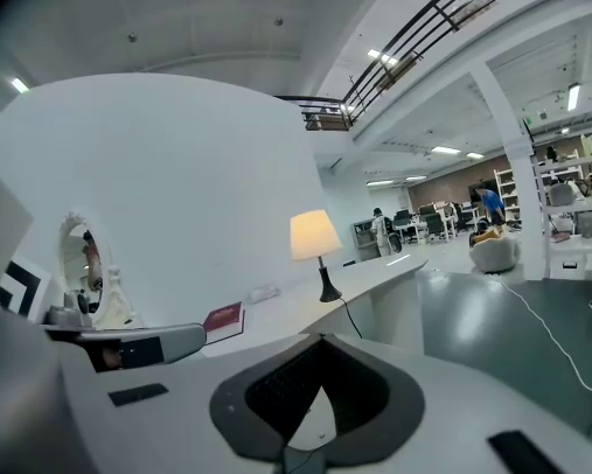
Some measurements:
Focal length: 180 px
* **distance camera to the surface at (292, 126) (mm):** 1209
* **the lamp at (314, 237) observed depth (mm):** 634
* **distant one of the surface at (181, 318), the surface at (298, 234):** surface at (181, 318)
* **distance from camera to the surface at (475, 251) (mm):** 1927
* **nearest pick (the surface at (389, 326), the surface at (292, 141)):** surface at (389, 326)
